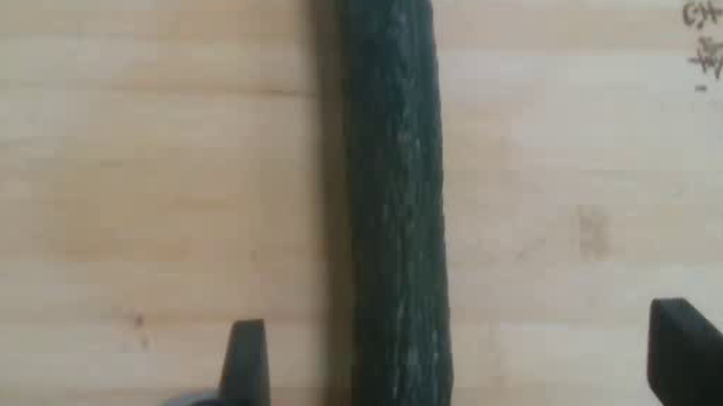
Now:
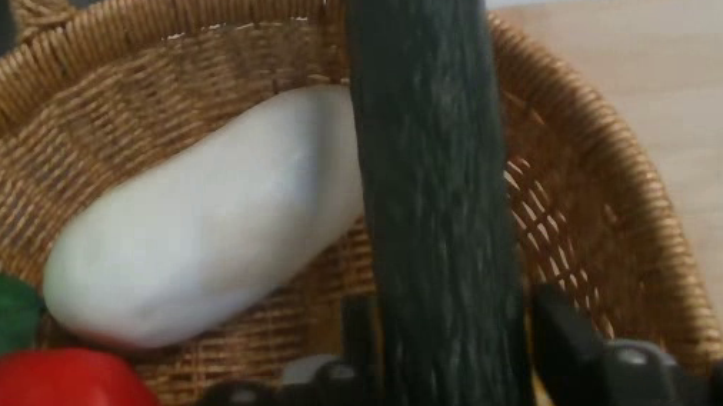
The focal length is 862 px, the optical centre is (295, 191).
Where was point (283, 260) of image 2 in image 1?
out of view
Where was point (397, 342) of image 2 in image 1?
moved
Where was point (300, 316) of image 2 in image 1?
out of view
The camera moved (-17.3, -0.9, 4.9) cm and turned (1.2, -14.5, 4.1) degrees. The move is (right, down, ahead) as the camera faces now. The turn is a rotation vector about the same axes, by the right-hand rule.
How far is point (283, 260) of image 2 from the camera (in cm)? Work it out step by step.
In image 1: out of view, so can't triangulate
Depth by eye ≈ 26.7 cm
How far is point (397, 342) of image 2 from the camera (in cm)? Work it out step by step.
In image 1: it moved, so can't triangulate
Depth by eye ≈ 15.5 cm
